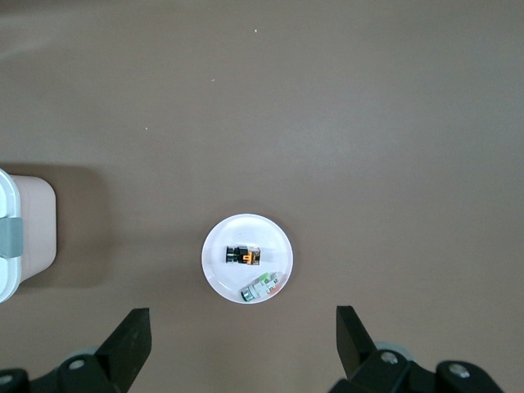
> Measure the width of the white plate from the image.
18.4 centimetres
